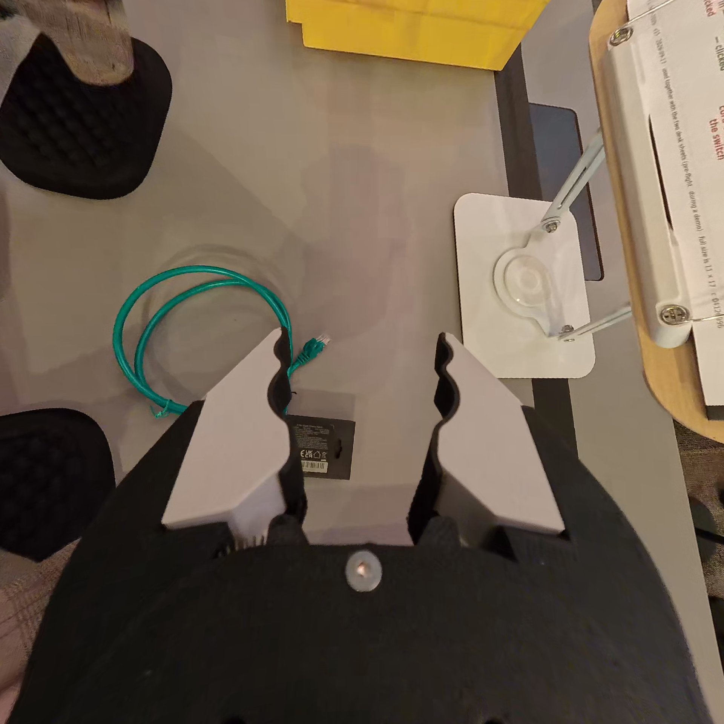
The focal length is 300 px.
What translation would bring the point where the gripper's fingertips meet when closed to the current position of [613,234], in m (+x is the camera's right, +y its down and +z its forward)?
(0.333, -0.154, 0.250)

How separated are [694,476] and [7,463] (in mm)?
1929

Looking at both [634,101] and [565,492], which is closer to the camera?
[565,492]

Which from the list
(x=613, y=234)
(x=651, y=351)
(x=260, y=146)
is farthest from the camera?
(x=613, y=234)

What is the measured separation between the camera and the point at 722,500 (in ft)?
4.01

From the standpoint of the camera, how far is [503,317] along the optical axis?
35.1 cm

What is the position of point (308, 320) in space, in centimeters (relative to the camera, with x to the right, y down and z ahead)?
(-5.6, -4.4, 31.7)

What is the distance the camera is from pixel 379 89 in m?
0.38

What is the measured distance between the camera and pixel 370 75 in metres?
0.38

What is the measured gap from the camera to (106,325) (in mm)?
284

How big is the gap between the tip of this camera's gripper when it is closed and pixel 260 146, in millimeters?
315

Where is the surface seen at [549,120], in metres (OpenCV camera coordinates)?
(0.258, -0.331, 0.417)

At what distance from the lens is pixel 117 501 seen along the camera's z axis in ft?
0.21

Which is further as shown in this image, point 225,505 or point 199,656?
point 225,505

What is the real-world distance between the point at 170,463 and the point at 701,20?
36.8 centimetres

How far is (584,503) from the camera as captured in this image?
0.06m

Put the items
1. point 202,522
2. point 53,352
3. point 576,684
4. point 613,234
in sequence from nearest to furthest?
point 576,684, point 202,522, point 53,352, point 613,234

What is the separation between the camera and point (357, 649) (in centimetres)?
4.2

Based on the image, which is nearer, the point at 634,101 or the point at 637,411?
the point at 634,101

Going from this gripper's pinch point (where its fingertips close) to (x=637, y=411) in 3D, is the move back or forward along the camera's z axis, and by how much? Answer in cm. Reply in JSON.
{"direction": "forward", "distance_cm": 21.2}

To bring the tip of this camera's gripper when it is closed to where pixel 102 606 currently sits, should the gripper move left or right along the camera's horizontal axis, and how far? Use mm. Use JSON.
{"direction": "left", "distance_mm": 42}

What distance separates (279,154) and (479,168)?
24.6cm

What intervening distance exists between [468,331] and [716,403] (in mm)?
199

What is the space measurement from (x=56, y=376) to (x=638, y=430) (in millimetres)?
610

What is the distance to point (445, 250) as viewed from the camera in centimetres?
35.8

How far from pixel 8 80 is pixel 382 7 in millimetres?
391

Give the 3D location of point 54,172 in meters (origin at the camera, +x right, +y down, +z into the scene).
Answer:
(-0.285, -0.176, 0.282)
